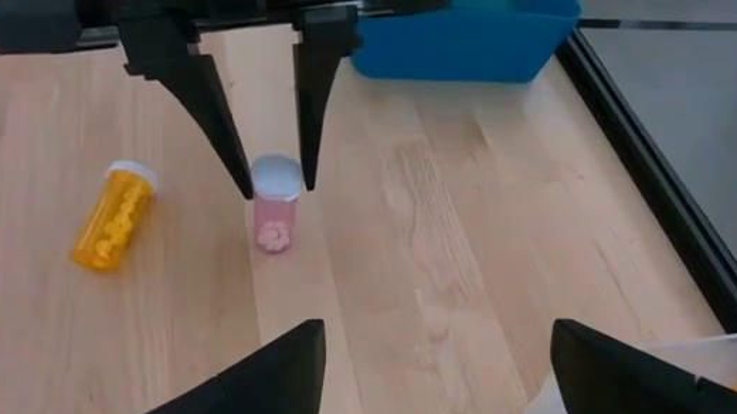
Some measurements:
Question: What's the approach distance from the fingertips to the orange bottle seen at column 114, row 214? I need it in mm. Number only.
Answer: 153

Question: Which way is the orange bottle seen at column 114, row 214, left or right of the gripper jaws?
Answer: left

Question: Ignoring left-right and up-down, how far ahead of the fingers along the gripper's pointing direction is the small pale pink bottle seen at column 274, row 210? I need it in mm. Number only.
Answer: 136

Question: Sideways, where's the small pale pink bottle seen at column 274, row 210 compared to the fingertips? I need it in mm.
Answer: left by 72

